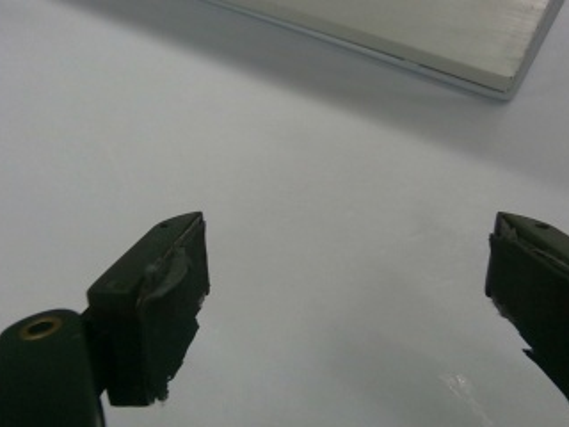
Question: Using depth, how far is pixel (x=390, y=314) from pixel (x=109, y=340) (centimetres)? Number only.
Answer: 11.9

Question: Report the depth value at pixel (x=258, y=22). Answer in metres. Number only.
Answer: 0.266

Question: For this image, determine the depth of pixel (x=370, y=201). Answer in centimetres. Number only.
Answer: 18.6

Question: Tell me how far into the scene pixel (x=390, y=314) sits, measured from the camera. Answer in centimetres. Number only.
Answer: 15.9

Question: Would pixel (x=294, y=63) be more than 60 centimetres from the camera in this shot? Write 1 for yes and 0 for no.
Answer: 0

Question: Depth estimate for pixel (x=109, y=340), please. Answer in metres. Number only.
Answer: 0.068

